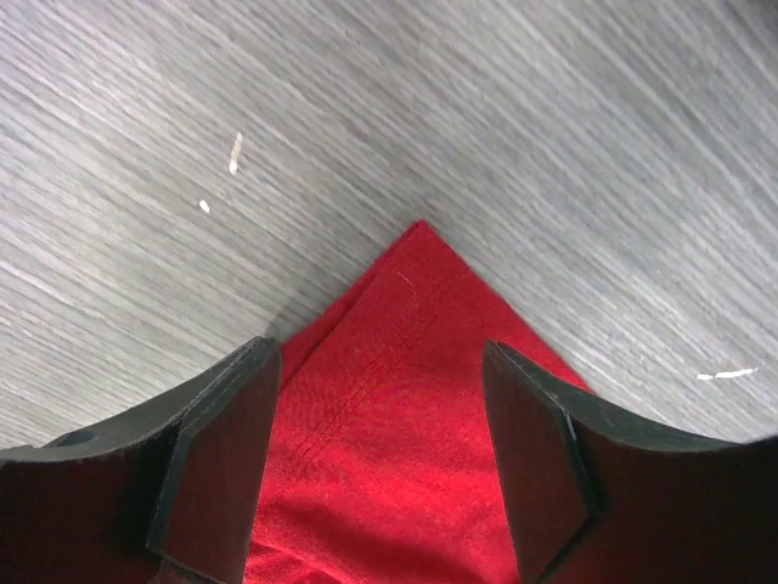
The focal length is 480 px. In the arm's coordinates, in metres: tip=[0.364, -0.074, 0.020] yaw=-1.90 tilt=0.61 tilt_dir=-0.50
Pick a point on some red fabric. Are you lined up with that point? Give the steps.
Red fabric: at (382, 487)
Going straight down, the gripper lands at: (377, 345)
Gap right in the image ≈ 0.001 m
Gap up in the image ≈ -0.057 m
Image right, in the arm's axes = (cos(yaw), sin(yaw)) = (cos(-1.90), sin(-1.90)) = (-0.323, -0.946)
Image up, in the arm's axes = (-sin(yaw), cos(yaw)) = (0.946, -0.323)
Move = gap right × image right + gap up × image up = 0.001 × (-0.323, -0.946) + (-0.057) × (0.946, -0.323) = (-0.054, 0.017) m
Target = tip + move = (0.364, -0.074) + (-0.054, 0.017) = (0.310, -0.057) m
Distance to move = √((-0.054)² + 0.017²) = 0.057 m
Lined up (within 0.02 m)? 0.057 ≥ 0.02, so no
